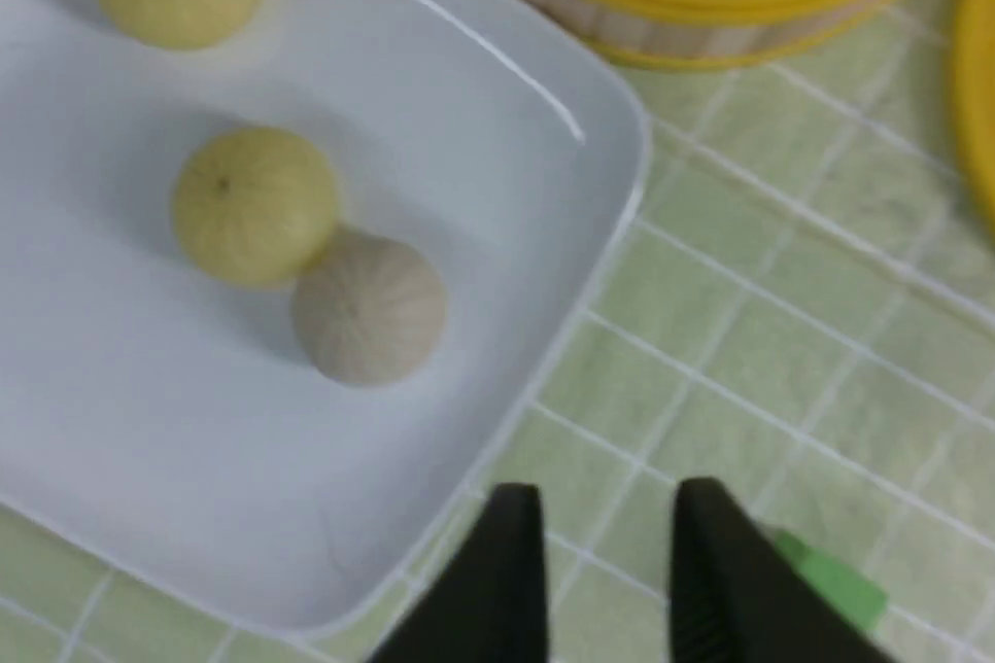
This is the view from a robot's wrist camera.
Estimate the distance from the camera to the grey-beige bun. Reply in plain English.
It's about 31 cm away.

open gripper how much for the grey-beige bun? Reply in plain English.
I'd put it at 5 cm.

